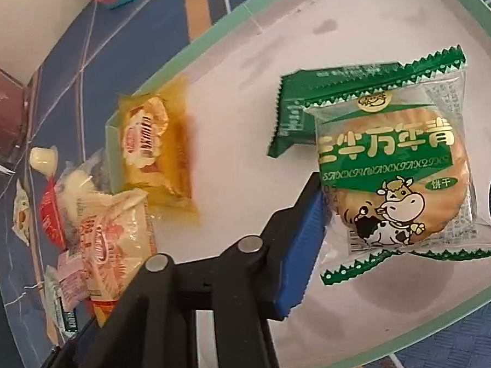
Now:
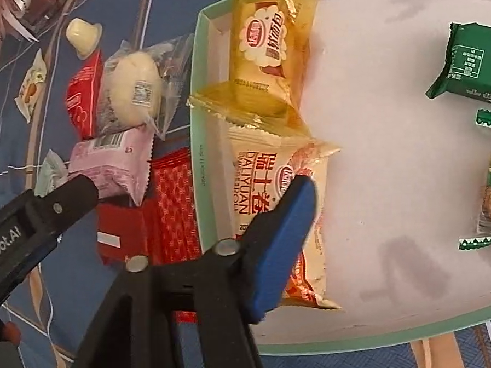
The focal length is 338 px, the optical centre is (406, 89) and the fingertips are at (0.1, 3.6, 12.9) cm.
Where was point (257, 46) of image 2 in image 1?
[134, 151]
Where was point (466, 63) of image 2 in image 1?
[291, 116]
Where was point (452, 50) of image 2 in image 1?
[280, 106]
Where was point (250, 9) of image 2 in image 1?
[128, 118]
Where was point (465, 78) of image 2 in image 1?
[292, 132]
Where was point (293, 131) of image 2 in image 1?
[189, 212]
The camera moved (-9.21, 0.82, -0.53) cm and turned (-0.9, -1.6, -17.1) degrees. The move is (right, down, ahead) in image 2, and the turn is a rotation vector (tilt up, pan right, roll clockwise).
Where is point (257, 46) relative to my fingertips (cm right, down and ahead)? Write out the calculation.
Match in image 1: (134, 151)
Lens distortion: too large to triangulate
Estimated depth ≈ 17.1 cm
Right of the camera ≈ -8.2 cm
Down from the camera ≈ -2.4 cm
From the fingertips = (right, down, depth) - fingertips = (-8.2, -2.4, 17.1) - (0.1, 3.6, 12.9) = (-8.3, -6.0, 4.2) cm
Would closing now pinch that exact spot? no
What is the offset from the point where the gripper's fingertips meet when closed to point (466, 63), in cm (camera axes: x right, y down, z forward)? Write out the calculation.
Match in image 1: (291, 116)
Lens distortion: small
Corrected for the turn = (291, 116) rotated by (0.9, 1.6, 17.1) degrees = (299, 77)
Shift in x = 299 - 466 = -167 px
Pixels from centre = 299 - 406 = -107 px
Depth = (focal length × move right - pixels from centre × move ahead) / shift = (338 × (-9.21) - (-107) × (-0.53)) / (-167) = (-3112.98 - 56.71) / (-167) = -3169.69 / (-167) = 19.0 cm
Right of the camera = (x - centre x) × depth / focal length = (466 - 406) × 19.0 / 338 = 3.4 cm
Down from the camera = (y - centre y) × depth / focal length = (63 - 89) × 19.0 / 338 = -1.5 cm
From the fingertips = (right, down, depth) - fingertips = (3.4, -1.5, 19.0) - (0.1, 3.6, 12.9) = (3.3, -5.1, 6.1) cm
Would closing now pinch that exact spot? no
